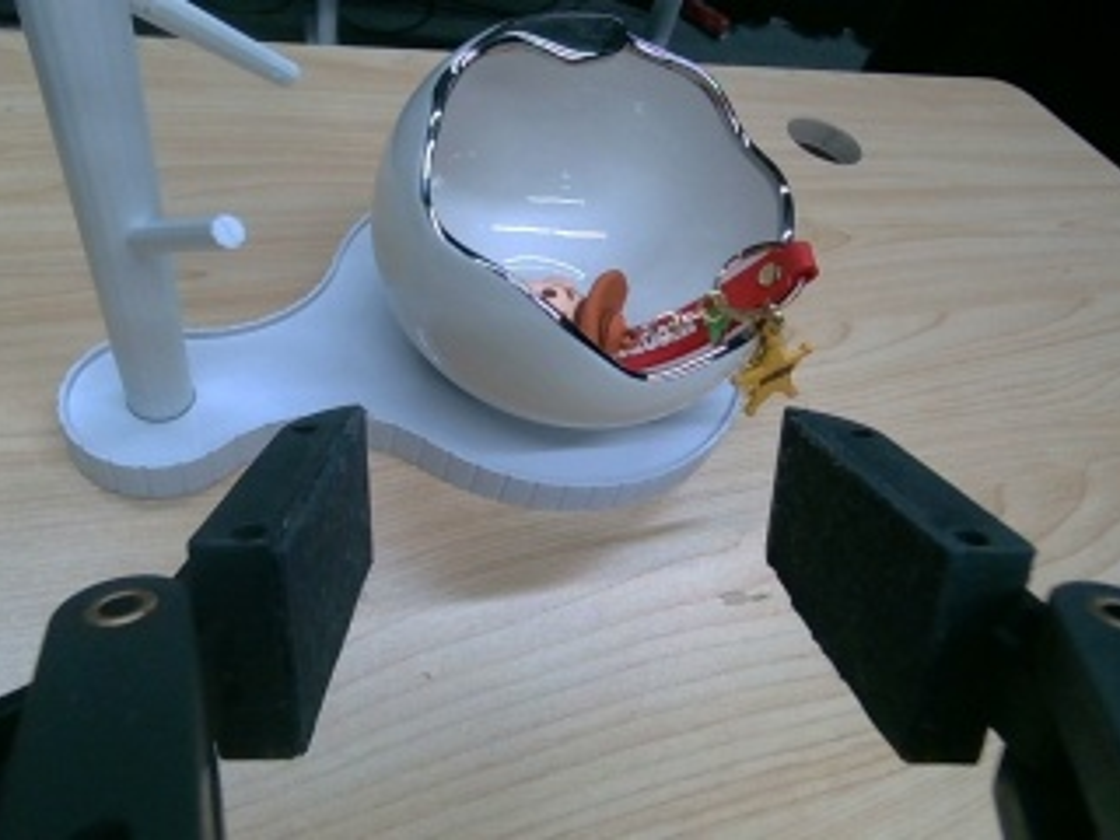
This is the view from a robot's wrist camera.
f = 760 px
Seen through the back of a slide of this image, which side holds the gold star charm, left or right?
left
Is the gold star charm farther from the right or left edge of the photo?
left
